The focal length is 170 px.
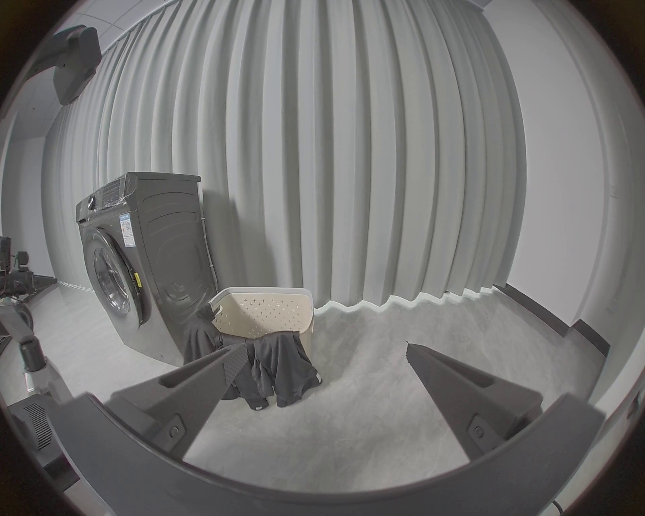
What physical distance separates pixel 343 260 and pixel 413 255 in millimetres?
441

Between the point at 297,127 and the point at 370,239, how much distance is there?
2.442 ft

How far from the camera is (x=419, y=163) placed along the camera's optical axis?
837 mm

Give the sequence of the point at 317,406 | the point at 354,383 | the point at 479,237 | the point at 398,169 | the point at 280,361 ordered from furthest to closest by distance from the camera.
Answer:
the point at 479,237 > the point at 398,169 > the point at 354,383 > the point at 317,406 > the point at 280,361

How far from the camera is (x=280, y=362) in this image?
0.429 meters

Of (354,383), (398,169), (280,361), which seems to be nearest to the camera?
(280,361)

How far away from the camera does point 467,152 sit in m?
0.795

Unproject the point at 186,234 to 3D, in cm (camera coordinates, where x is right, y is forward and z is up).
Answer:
(-59.7, 64.5, 10.0)

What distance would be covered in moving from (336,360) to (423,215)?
35.77 inches

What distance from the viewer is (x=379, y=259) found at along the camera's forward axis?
1.006 metres

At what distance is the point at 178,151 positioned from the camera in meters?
0.731

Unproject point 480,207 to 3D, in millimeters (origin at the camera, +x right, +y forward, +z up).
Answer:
(1036, 878, 330)

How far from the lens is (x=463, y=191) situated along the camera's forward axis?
0.844 metres

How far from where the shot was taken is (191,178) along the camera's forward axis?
0.642 m

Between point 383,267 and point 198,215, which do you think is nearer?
point 198,215

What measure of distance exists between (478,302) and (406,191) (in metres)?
1.017

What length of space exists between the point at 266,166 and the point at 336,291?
0.845 m

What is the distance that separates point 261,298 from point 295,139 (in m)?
0.801

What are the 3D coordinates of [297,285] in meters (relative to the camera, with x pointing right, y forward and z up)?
(-0.158, 1.063, -0.171)

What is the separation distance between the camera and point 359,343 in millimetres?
824

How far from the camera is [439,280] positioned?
1066mm

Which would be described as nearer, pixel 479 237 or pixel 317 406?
pixel 317 406

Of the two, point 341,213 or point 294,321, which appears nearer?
point 294,321
